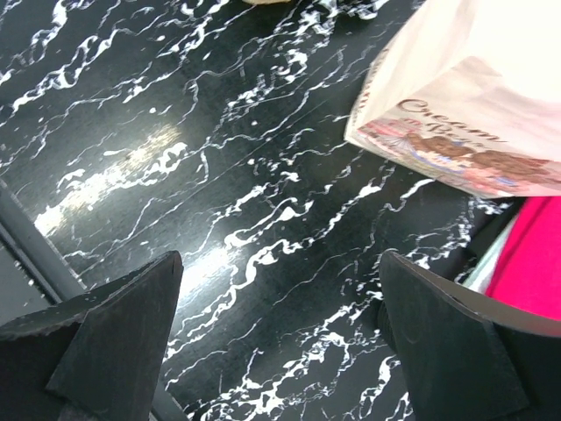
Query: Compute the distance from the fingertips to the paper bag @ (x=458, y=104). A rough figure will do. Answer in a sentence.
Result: The gap between the jaw tips and the paper bag @ (x=458, y=104) is about 18 cm.
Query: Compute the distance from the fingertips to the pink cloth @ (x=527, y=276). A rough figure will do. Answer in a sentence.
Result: The gap between the jaw tips and the pink cloth @ (x=527, y=276) is about 39 cm.
